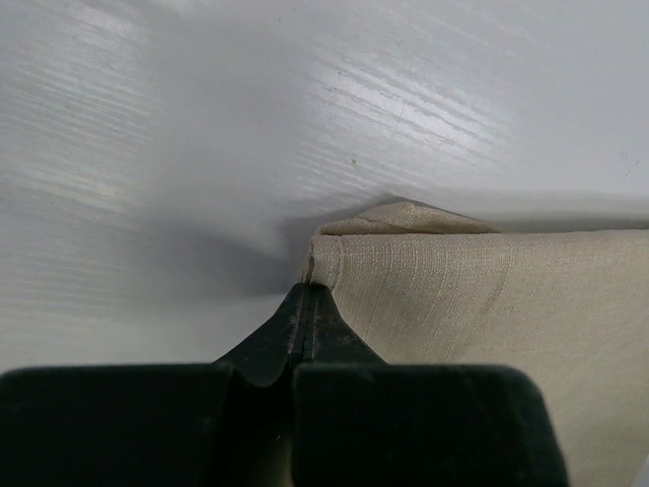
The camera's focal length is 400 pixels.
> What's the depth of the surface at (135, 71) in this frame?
111 millimetres
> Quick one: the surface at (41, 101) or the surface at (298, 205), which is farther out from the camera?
The surface at (298, 205)
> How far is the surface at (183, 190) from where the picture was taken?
128 millimetres
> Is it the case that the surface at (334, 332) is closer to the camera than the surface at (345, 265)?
Yes
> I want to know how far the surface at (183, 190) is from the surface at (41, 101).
44 millimetres
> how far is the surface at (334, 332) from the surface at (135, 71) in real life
91 millimetres
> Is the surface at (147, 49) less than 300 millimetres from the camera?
Yes
